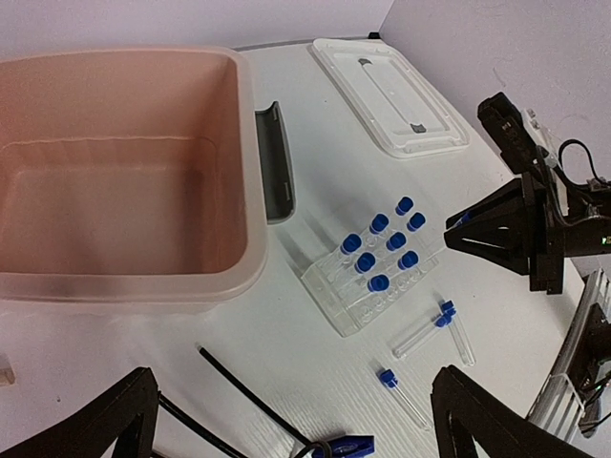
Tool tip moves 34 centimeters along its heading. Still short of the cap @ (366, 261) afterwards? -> no
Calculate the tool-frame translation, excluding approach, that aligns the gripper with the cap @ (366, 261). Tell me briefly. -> Shift 0.055 meters to the right and 0.048 meters down.
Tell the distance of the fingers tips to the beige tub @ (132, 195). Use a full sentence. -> The Euclidean distance from the gripper fingertips to the beige tub @ (132, 195) is 0.292 meters.
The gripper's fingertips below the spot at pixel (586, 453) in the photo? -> No.
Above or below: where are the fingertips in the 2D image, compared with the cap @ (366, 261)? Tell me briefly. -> The fingertips appear below the cap @ (366, 261) in the 2D image.
